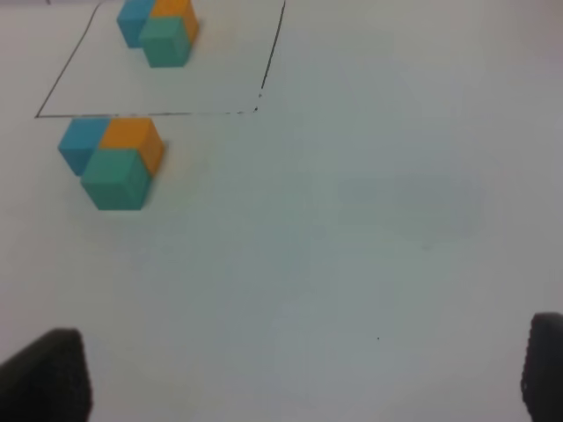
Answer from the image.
The block group near (x=115, y=178) appears at a camera distance of 18 inches.
The range from the camera to pixel (x=30, y=171) is 21 inches.
The camera is separated from pixel (x=530, y=368) by 5 inches.
Measured from the camera, pixel (x=94, y=183) is 18 inches away.
The direct distance between pixel (x=237, y=301) and the block group near (x=115, y=178) works out to 6 inches.
Along the camera's viewing axis, pixel (x=56, y=155) is 21 inches out.
